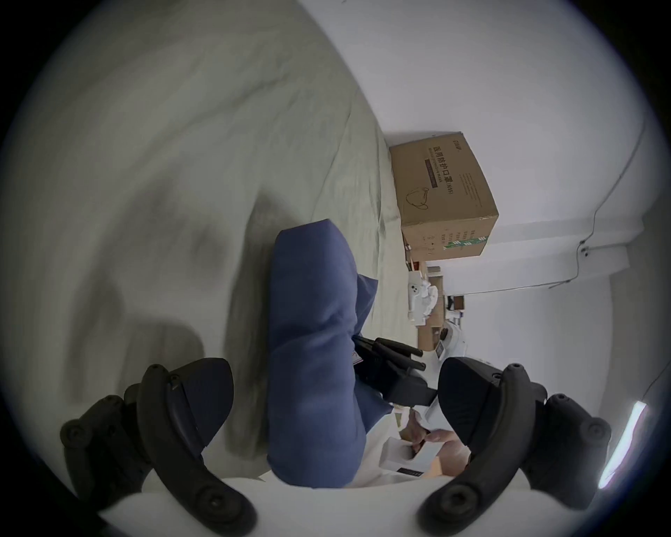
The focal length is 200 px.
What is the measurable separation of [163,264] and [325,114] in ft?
1.13

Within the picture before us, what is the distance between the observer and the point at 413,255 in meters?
1.21

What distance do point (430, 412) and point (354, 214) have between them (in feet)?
1.01

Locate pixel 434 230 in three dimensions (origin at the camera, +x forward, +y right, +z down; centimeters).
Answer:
(90.2, 49.0, -19.2)

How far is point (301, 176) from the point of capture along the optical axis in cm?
20.2

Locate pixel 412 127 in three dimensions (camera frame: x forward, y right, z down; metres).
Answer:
(0.909, 0.446, -0.825)

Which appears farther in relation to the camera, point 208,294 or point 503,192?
point 503,192

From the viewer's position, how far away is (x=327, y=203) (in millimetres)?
249

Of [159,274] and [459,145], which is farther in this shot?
[459,145]

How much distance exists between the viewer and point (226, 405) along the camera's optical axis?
2.76 inches

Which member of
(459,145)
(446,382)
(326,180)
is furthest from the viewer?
(459,145)

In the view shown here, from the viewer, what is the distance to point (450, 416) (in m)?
0.07

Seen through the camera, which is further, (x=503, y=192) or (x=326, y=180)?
(x=503, y=192)

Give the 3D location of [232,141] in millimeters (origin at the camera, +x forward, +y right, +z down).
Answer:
(121, -81, -100)

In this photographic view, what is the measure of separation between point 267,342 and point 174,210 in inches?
4.39

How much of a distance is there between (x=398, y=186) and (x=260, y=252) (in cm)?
101.2

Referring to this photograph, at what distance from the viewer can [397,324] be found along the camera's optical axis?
580mm

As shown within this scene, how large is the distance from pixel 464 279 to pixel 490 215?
2.23 m

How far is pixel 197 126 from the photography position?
92mm

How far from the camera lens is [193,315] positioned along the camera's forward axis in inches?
3.59

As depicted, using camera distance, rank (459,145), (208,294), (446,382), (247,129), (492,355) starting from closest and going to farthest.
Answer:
1. (446,382)
2. (208,294)
3. (247,129)
4. (459,145)
5. (492,355)

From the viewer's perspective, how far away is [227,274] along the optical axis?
0.12 metres

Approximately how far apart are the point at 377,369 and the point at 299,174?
22.7 cm
